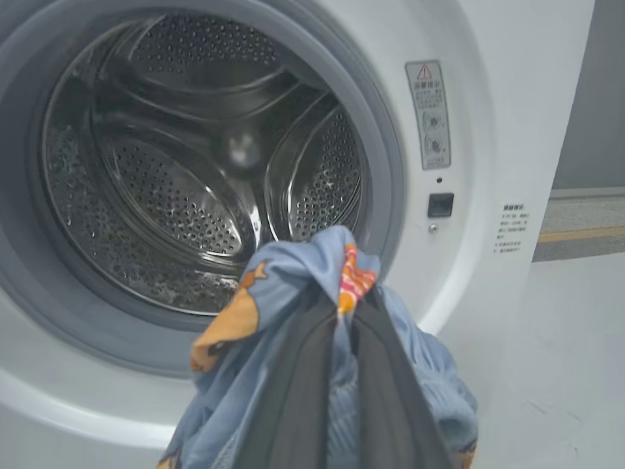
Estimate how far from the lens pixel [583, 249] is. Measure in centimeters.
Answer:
114.1 centimeters
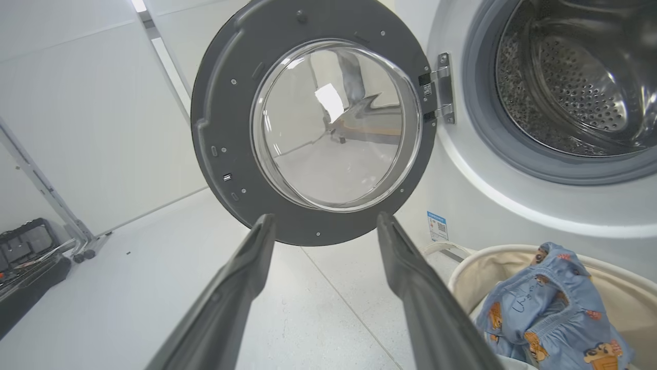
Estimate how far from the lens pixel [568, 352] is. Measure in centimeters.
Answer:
30.1 centimeters
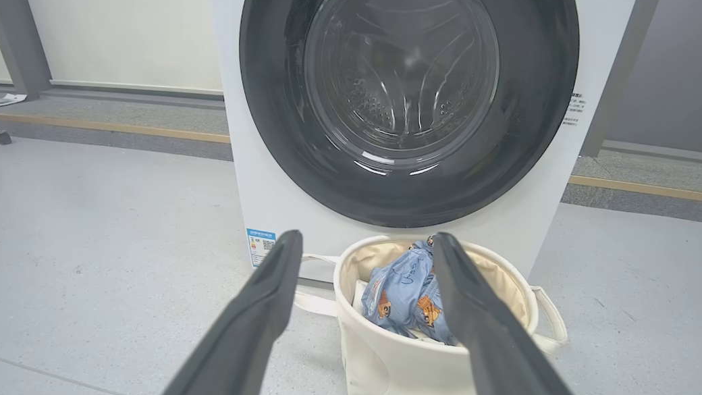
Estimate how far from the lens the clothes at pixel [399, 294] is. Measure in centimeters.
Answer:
51.5 centimeters
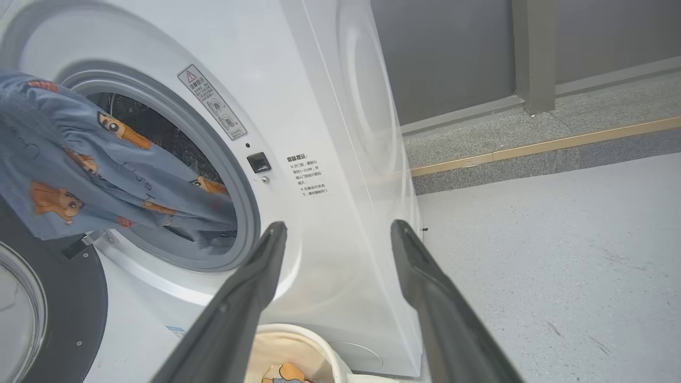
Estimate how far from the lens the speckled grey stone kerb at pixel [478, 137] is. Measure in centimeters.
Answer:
95.8 centimeters
